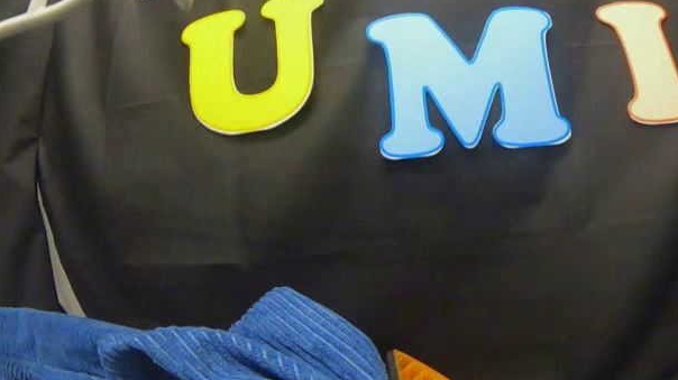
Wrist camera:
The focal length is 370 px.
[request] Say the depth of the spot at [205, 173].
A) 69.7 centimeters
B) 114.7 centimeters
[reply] A)
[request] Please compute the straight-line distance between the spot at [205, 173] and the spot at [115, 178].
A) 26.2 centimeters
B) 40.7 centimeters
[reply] A)
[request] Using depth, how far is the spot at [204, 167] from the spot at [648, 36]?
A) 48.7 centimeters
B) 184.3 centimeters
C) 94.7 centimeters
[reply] C)
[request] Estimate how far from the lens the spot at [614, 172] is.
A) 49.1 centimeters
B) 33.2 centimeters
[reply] A)
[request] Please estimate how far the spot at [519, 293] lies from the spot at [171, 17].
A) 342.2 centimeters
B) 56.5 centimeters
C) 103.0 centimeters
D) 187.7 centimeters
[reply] C)
